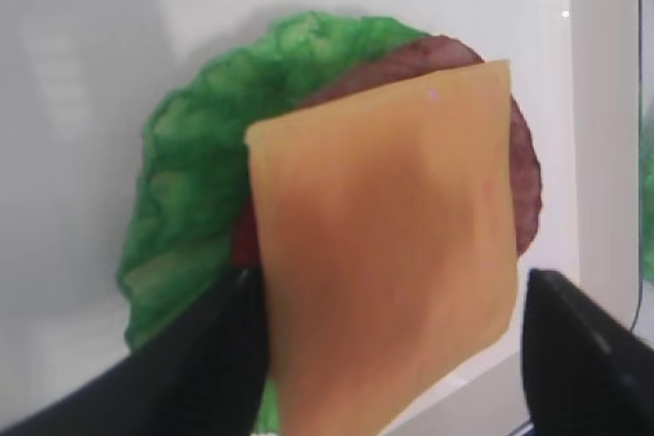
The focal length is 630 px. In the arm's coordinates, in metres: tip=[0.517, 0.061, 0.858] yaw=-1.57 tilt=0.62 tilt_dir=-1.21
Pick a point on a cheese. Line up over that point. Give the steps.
Cheese: at (379, 279)
Where the gripper would land: (352, 266)
Gap right in the image ≈ 0.008 m
Gap up in the image ≈ -0.005 m
Image right, in the arm's axes = (cos(yaw), sin(yaw)) = (cos(-1.57), sin(-1.57)) = (0.001, -1.000)
Image up, in the arm's axes = (-sin(yaw), cos(yaw)) = (1.000, 0.001)
Move = gap right × image right + gap up × image up = 0.008 × (0.001, -1.000) + (-0.005) × (1.000, 0.001) = (-0.005, -0.008) m
Goal = tip + move = (0.517, 0.061) + (-0.005, -0.008) = (0.512, 0.053) m
Distance to move = √((-0.005)² + (-0.008)²) = 0.009 m
Lined up before moving (within 0.02 m)? 0.009 < 0.02, so yes
